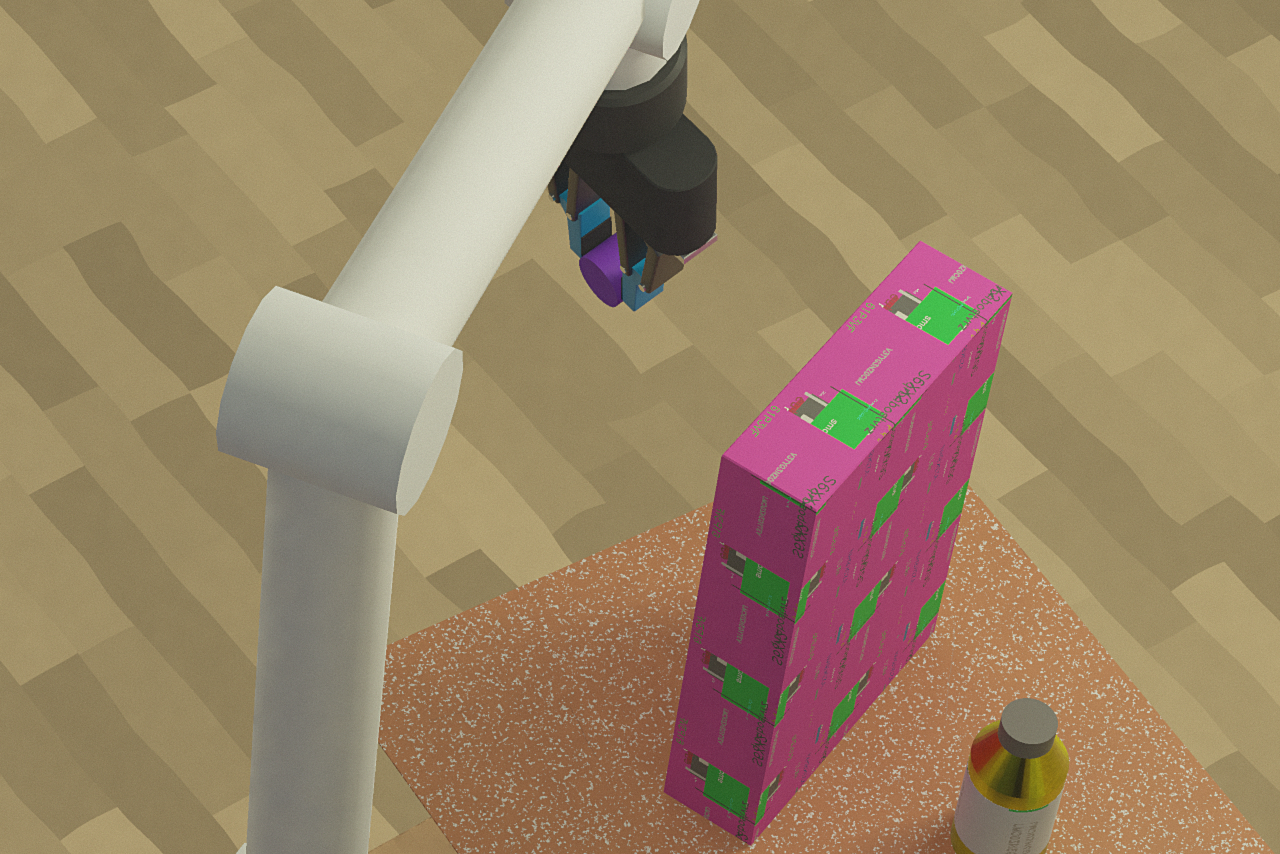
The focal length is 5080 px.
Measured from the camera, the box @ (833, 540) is 8.4 feet away.
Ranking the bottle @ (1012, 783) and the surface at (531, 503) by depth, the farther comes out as the surface at (531, 503).
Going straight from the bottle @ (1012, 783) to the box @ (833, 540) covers 0.6 feet.
